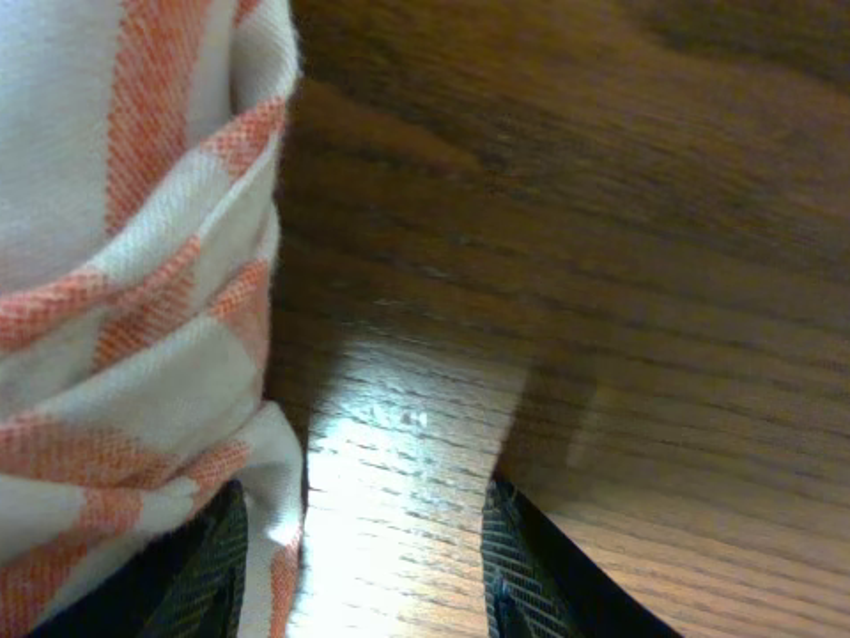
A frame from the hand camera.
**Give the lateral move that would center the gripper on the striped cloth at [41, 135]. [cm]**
3.3 to the left

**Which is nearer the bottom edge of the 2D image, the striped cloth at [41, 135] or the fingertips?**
the fingertips

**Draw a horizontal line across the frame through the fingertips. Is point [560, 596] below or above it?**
below

